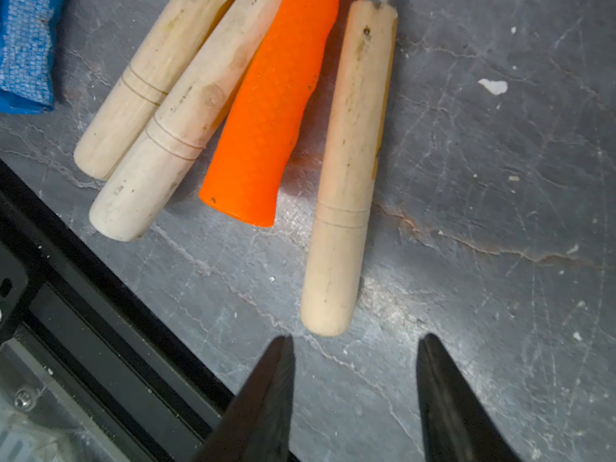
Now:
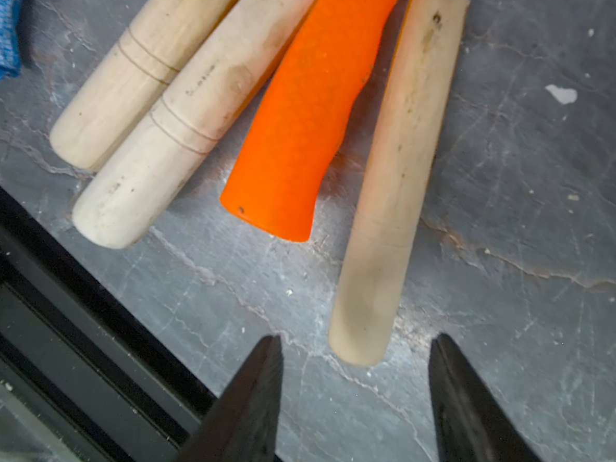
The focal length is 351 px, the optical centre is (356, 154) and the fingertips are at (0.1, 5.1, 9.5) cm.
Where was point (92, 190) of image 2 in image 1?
[103, 193]
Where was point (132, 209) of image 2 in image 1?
[133, 206]
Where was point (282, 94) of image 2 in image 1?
[242, 104]
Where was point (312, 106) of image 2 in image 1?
[267, 112]
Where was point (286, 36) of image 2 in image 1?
[249, 57]
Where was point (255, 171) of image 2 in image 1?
[223, 168]
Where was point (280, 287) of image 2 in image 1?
[264, 275]
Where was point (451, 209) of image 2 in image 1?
[405, 196]
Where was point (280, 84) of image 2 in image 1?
[241, 96]
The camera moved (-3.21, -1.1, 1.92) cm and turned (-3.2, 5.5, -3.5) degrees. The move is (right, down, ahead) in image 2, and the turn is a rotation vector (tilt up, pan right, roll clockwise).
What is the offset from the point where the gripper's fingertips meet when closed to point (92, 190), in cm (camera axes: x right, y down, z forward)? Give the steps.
In image 1: (103, 193)
Lens distortion: small
With the camera's turn undone = (103, 193) rotated by (3.2, -5.5, 3.5) degrees = (47, 158)
Parallax in x = 47 - 92 = -45 px
Pixels from centre = 47 - 356 = -309 px
Depth = (focal length * move right - pixels from centre * move ahead) / parallax = (351 * (-3.21) - (-309) * 1.92) / (-45) = (-1126.71 - (-593.28)) / (-45) = -533.43 / (-45) = 11.9 cm
Right of the camera = (x - centre x) * depth / focal length = (92 - 356) * 11.9 / 351 = -9.0 cm
Down from the camera = (y - centre y) * depth / focal length = (190 - 154) * 11.9 / 351 = 1.2 cm
From the fingertips = (right, down, depth) - fingertips = (-9.0, 1.2, 11.9) - (0.1, 5.1, 9.5) = (-9.1, -3.9, 2.4) cm
Would the fingertips close on that exact spot? no
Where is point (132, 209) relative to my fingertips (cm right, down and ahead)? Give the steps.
In image 1: (133, 206)
Lens distortion: small
With the camera's turn undone = (133, 206) rotated by (3.2, -5.5, 3.5) degrees = (82, 173)
Parallax in x = 82 - 132 = -50 px
Pixels from centre = 82 - 356 = -274 px
Depth = (focal length * move right - pixels from centre * move ahead) / parallax = (351 * (-3.21) - (-274) * 1.92) / (-50) = (-1126.71 - (-526.08)) / (-50) = -600.63 / (-50) = 12.0 cm
Right of the camera = (x - centre x) * depth / focal length = (132 - 356) * 12.0 / 351 = -7.7 cm
Down from the camera = (y - centre y) * depth / focal length = (209 - 154) * 12.0 / 351 = 1.9 cm
From the fingertips = (right, down, depth) - fingertips = (-7.7, 1.9, 12.0) - (0.1, 5.1, 9.5) = (-7.8, -3.2, 2.5) cm
Would the fingertips close on that exact spot? no
